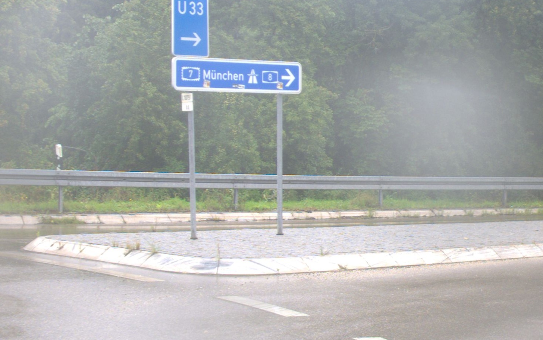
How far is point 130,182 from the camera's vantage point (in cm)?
1766

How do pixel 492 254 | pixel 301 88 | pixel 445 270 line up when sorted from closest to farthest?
pixel 445 270 → pixel 492 254 → pixel 301 88

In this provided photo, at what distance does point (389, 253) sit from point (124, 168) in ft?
12.8

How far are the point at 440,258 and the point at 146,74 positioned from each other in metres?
4.74

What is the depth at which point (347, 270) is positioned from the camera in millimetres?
15585

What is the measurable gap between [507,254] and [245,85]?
4.34 metres

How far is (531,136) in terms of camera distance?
36822 mm

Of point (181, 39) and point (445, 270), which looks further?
point (181, 39)

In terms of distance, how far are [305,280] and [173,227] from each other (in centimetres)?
205

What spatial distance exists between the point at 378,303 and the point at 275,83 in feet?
11.3

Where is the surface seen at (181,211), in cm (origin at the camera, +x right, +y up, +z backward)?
(-124, -57, -1769)

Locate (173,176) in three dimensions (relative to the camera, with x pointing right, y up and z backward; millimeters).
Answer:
(-1368, -95, -17853)

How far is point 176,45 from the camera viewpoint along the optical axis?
1765 centimetres

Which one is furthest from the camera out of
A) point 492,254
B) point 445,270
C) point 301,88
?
point 301,88

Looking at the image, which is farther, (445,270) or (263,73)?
(263,73)

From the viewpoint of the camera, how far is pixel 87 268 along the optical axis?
17.6 m

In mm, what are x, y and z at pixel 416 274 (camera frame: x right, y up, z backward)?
(1778, -1276, -15657)

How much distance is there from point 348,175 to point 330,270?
3.07 meters

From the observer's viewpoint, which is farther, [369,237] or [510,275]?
[369,237]

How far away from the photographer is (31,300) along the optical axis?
33.5 ft

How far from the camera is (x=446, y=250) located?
1753cm

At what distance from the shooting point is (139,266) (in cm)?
1751

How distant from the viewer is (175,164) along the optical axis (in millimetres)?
17757
